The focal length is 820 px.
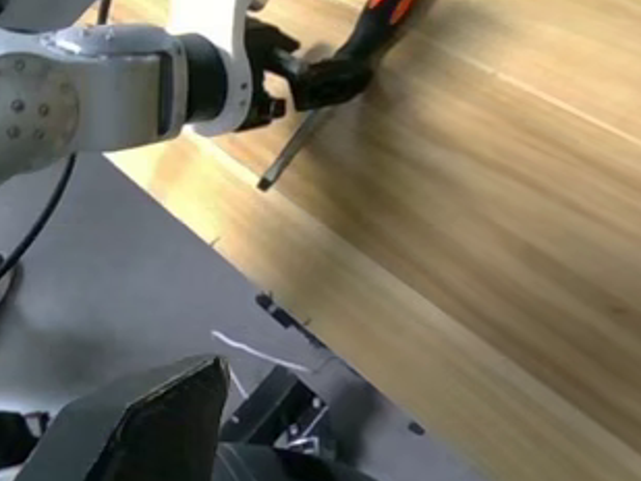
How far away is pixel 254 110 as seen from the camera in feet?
1.65

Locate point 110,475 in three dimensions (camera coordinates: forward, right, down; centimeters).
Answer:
(7.2, -1.8, 2.0)

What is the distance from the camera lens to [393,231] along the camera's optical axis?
0.48 metres

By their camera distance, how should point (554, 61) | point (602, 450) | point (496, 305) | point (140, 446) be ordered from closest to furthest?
point (140, 446) → point (602, 450) → point (496, 305) → point (554, 61)

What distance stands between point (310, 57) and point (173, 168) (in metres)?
0.12

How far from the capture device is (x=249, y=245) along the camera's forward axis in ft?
1.72

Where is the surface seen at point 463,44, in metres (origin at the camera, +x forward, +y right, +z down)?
(0.531, 0.092, -0.125)

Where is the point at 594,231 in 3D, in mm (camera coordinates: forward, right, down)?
(416, 143, -6)

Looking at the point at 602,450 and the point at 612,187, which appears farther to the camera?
the point at 612,187

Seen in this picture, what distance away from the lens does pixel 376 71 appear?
55.5cm

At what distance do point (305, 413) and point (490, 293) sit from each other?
0.74 m

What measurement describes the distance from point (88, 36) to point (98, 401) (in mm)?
372

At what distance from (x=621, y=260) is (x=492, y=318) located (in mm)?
72

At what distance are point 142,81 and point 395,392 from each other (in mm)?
203

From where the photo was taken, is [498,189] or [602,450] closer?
[602,450]

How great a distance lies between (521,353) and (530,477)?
64 mm

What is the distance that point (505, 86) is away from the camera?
497mm

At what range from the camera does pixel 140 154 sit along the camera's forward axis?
61.8cm

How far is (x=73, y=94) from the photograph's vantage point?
1.351ft

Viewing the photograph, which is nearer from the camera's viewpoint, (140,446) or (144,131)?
(140,446)

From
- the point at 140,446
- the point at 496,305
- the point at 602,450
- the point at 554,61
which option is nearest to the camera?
the point at 140,446

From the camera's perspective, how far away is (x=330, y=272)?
483mm

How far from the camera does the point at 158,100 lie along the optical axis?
1.470 feet
